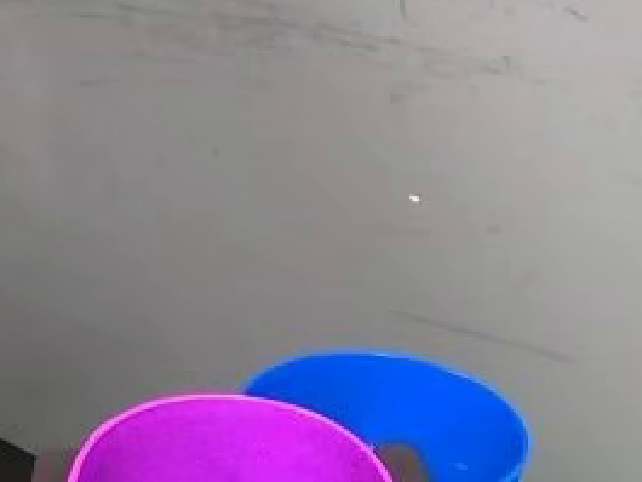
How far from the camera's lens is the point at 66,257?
845mm

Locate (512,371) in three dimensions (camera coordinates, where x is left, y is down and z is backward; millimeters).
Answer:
(-124, 86, -673)

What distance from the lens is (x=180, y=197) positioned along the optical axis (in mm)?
749

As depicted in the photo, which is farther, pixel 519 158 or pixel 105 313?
pixel 105 313

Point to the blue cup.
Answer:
[451,439]

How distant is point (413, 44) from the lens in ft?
1.986

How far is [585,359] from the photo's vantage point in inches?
25.33

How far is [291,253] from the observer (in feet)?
2.359

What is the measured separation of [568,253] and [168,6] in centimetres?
31.9

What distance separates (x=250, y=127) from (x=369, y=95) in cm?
9.9

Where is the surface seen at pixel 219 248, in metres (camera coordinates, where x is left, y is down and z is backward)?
(0.081, 0.005, -0.751)

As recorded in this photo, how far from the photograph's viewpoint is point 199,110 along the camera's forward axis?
70.4 cm

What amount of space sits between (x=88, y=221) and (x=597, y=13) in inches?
17.78

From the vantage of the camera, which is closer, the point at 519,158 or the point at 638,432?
the point at 519,158

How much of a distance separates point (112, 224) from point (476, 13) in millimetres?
367

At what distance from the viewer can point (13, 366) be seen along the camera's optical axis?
95.7 cm

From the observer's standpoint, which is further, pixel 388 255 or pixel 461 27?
pixel 388 255

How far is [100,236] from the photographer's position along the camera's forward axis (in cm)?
81.1
